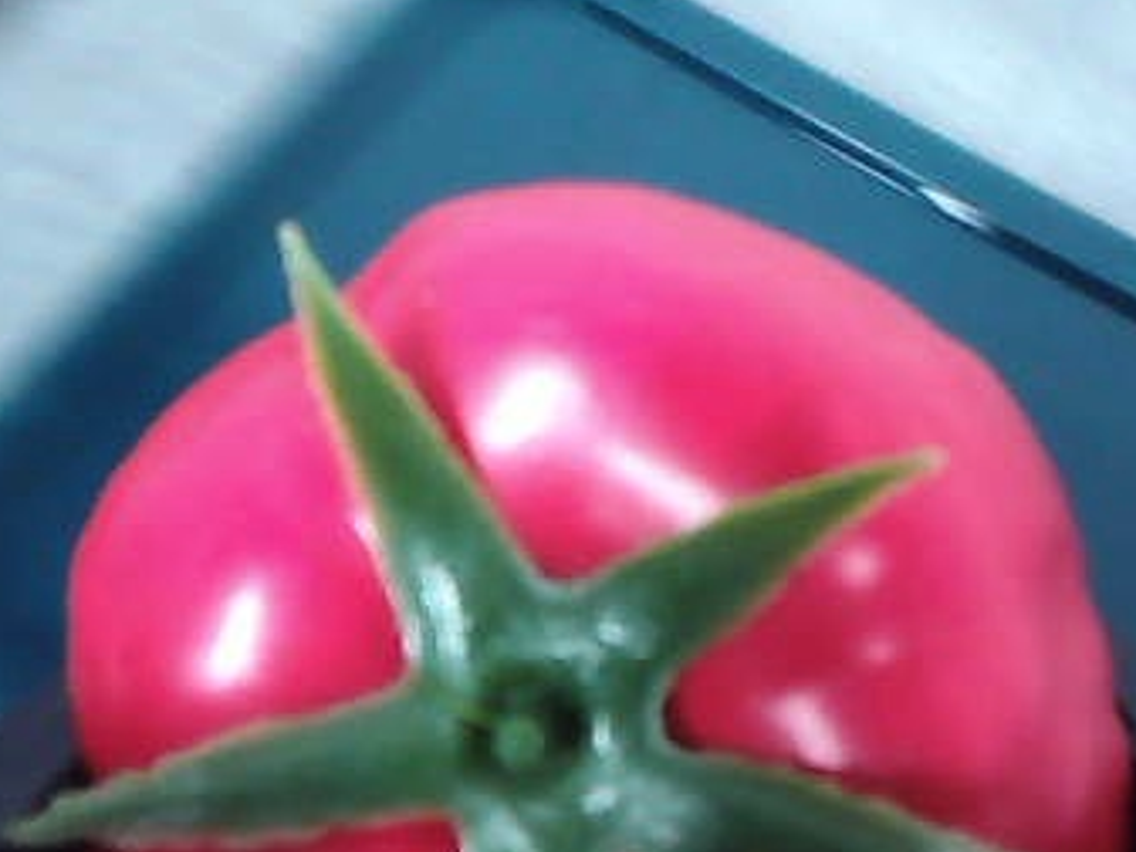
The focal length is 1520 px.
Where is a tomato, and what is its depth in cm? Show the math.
Location: (633, 363)
Edges: (72, 637), (1103, 637)
Apparent size = 1103 - 72 = 1031 px
True size ~ 5.8 cm
Distance from the camera = focal length * true size / apparent size = 1520 * 5.8 / 1031 = 8.6 cm
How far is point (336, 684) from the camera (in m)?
0.078
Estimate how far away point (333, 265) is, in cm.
25.5
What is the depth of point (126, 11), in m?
0.285
